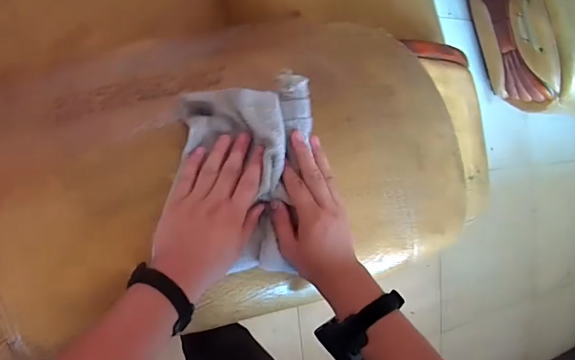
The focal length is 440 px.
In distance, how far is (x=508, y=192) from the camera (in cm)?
182.7

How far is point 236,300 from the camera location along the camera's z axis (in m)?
0.52

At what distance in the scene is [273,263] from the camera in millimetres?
499

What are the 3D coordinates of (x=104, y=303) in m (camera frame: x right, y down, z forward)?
(-0.211, 0.139, 0.462)

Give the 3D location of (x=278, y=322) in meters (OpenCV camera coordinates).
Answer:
(-0.022, 0.435, 1.320)

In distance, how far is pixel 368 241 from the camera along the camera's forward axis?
57.9cm

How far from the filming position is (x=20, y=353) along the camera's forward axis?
441 millimetres

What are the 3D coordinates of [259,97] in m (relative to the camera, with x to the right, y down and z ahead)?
(-0.028, -0.094, 0.499)

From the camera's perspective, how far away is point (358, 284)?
49.1 cm

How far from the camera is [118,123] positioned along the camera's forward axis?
0.48 metres

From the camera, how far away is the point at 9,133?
1.581 ft

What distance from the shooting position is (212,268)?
1.445ft
